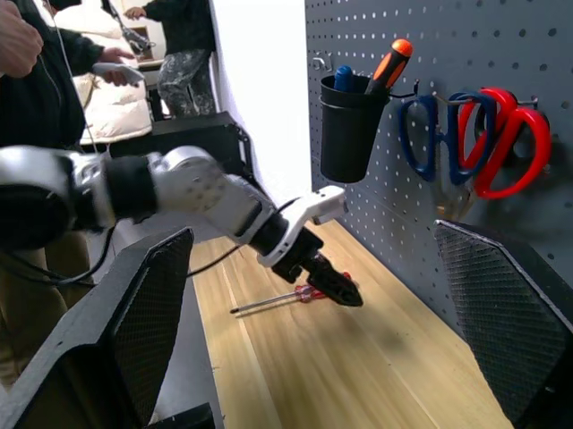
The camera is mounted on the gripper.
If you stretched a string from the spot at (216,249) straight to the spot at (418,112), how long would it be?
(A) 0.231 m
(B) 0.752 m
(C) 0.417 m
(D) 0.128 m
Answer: (C)
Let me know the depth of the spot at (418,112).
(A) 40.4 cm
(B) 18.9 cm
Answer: (A)
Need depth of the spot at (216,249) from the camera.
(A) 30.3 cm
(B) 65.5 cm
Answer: (B)
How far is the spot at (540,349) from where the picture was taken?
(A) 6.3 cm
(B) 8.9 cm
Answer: (A)
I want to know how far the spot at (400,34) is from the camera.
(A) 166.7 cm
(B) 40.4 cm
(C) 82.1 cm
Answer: (B)
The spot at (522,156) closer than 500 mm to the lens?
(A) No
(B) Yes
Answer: (B)
